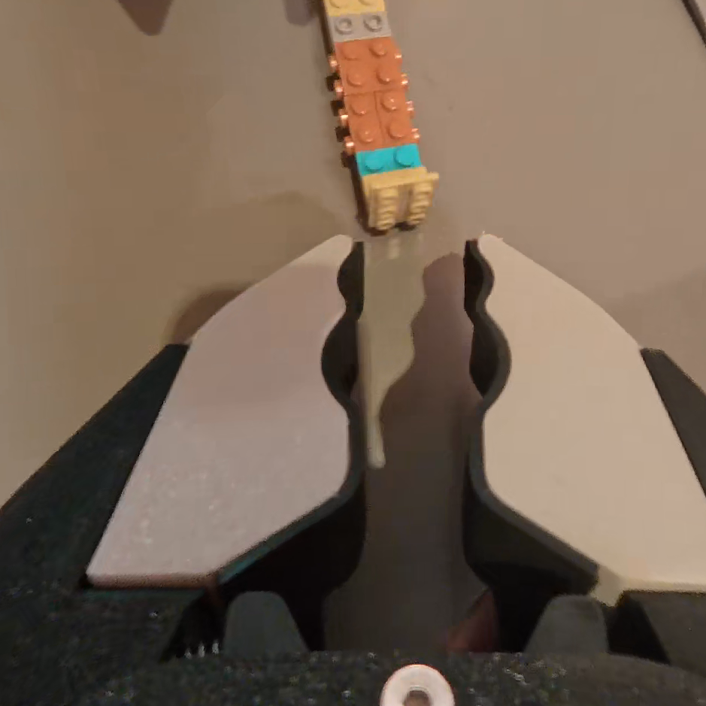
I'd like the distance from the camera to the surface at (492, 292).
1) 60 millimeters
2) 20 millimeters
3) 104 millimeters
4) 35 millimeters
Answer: 3)
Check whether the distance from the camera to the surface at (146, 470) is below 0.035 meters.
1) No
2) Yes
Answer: 1)
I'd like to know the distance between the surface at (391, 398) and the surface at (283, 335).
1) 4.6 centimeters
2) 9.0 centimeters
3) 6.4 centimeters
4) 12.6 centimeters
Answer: 3)
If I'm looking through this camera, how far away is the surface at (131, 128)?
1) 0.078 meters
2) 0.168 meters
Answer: 2)
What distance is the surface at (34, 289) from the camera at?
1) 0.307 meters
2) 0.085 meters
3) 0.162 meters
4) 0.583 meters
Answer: 3)
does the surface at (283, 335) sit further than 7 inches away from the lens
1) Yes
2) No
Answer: 2)
